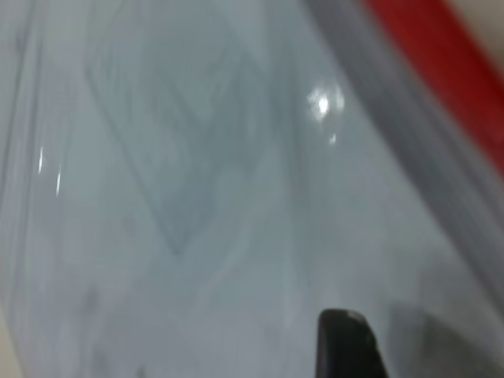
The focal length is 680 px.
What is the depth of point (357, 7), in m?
0.169
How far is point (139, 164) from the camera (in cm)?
23.8
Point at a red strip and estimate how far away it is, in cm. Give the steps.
Position in the image: (429, 19)
Edge pixels: (424, 79), (472, 41)
Size in pixels = √((472 - 424)² + (79 - 41)²) = 61 px
Actual size ≈ 1.3 cm
Distance = focal length × actual size / size in pixels = 680 × 1.3 / 61 = 14.5 cm
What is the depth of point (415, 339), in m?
0.110
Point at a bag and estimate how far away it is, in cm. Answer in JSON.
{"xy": [182, 187], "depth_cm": 21.9}
